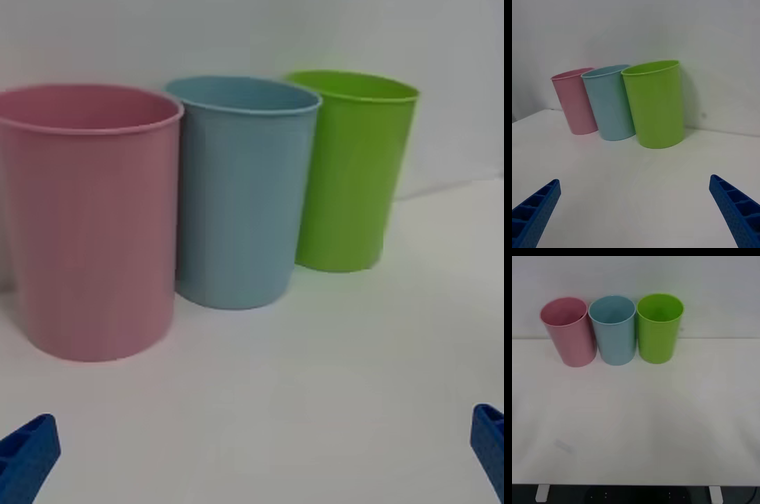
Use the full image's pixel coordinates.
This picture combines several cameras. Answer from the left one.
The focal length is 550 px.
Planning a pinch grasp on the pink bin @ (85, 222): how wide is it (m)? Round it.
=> 0.14 m.
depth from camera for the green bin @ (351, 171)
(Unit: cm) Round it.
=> 63 cm.
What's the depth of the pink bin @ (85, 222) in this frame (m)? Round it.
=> 0.44 m.
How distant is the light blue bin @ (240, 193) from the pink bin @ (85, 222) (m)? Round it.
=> 0.16 m.
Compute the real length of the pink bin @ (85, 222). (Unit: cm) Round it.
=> 27 cm.
